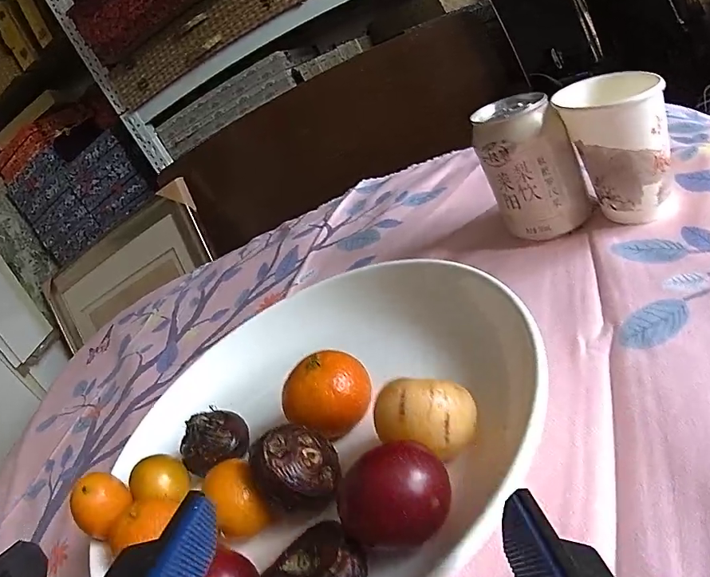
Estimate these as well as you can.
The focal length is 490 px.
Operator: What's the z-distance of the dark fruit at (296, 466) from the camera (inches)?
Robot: approx. 7.6 in
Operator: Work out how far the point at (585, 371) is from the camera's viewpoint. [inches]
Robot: approx. 8.0 in
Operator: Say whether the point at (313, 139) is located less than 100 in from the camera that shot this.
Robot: yes
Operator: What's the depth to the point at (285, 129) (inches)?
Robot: approx. 45.0 in
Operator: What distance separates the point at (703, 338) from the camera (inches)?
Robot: approx. 6.9 in
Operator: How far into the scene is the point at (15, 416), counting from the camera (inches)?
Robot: approx. 47.5 in
